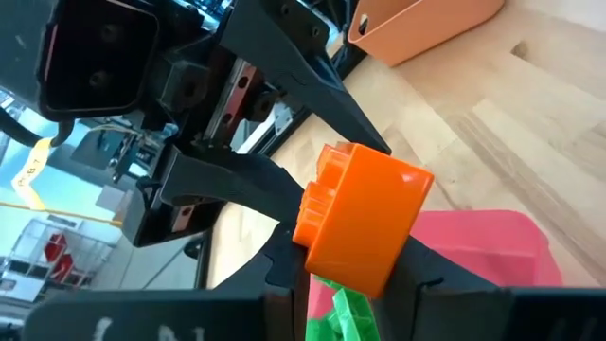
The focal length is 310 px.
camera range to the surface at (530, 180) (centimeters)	24.9
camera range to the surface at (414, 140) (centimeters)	37.2
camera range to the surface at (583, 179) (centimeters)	22.2
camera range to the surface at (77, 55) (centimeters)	11.1
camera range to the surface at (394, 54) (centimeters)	44.7
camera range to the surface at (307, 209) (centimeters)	7.5
